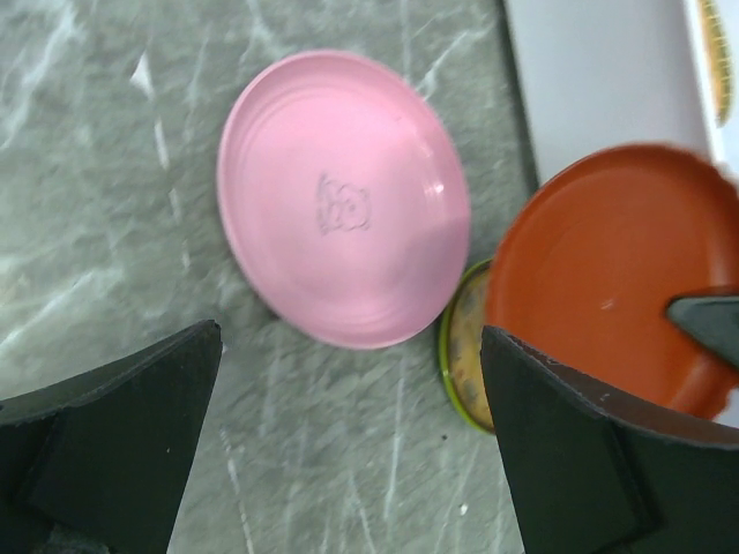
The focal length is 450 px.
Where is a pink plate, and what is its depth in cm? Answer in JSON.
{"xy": [344, 201], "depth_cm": 32.0}
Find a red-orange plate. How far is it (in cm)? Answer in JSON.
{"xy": [632, 230], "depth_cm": 24.5}
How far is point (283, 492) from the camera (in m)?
0.281
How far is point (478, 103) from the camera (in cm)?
42.3
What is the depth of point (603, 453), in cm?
7.1
